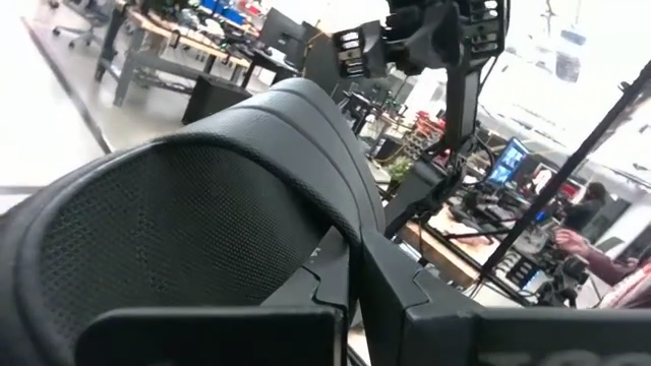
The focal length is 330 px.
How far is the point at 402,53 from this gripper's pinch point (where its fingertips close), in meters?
0.28

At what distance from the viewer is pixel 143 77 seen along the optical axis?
3.58 meters

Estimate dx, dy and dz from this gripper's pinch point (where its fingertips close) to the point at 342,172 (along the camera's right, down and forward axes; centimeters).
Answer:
(-0.5, -2.4, 0.9)

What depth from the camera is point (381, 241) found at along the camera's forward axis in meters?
0.09

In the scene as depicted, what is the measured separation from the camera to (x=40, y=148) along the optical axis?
2088 mm

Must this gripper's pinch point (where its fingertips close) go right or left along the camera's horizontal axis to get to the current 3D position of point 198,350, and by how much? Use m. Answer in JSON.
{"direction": "left", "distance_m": 0.024}

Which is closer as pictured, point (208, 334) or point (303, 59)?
point (208, 334)

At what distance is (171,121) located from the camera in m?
3.46

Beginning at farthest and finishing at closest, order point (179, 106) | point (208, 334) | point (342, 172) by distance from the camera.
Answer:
1. point (179, 106)
2. point (342, 172)
3. point (208, 334)

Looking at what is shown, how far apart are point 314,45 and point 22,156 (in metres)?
3.33

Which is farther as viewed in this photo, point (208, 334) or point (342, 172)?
point (342, 172)

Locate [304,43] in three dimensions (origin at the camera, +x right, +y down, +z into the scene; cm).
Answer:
(-29.8, -185.5, 427.4)

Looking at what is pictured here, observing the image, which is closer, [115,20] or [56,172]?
[56,172]

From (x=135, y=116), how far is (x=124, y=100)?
34.0 centimetres

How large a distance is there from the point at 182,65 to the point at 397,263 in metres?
4.17

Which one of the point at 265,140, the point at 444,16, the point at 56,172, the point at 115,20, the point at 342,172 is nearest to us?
the point at 265,140

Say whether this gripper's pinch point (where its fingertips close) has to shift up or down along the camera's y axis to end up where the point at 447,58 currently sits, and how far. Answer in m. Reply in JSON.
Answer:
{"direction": "up", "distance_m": 0.149}

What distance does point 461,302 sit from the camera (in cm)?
6.0

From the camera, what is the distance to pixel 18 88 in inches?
99.88

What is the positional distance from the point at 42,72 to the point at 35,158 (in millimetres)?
1475

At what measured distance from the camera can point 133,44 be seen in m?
3.19

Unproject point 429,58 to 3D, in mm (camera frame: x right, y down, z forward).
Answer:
(104, -129, 333)

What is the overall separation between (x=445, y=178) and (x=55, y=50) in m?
4.43

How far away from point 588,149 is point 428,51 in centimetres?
133.5

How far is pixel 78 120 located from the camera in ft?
8.47

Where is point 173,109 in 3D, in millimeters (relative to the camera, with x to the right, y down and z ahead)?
(-1756, -869, 3731)

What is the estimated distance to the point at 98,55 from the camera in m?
3.91
